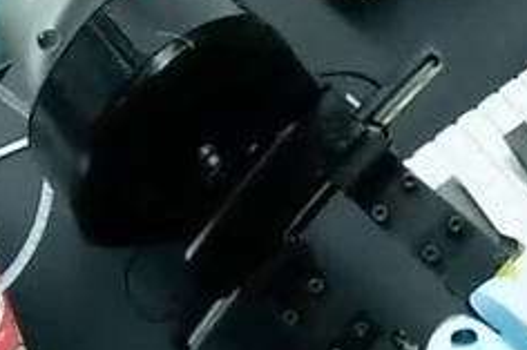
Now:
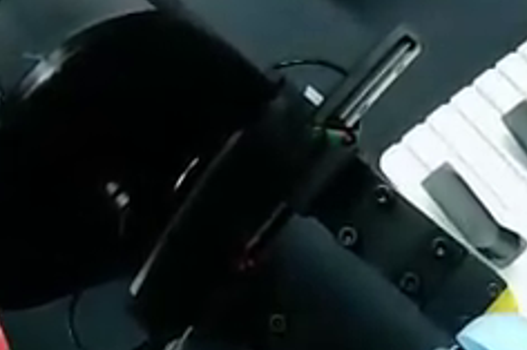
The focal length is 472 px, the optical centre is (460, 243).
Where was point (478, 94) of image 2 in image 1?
[482, 116]
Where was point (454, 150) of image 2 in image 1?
[460, 166]
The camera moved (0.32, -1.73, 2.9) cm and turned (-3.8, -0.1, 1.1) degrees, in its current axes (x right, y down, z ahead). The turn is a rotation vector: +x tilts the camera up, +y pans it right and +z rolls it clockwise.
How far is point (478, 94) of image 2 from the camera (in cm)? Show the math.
In image 1: (482, 116)
Lens distortion: too large to triangulate
Estimated depth ≈ 29.5 cm
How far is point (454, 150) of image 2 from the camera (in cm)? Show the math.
In image 1: (460, 166)
Lens distortion: small
With the camera's turn undone = (460, 166) rotated by (3.8, 0.1, -1.1) degrees = (459, 133)
Disparity in y = 133 − 150 = -17 px
Pixels from centre = 133 − 243 = -110 px
Depth = (focal length × move down − pixels from centre × move ahead) ÷ disparity = (472 × (-1.73) − (-110) × 2.9) ÷ (-17) = (-816.56 − (-319)) ÷ (-17) = -497.56 ÷ (-17) = 29.3 cm
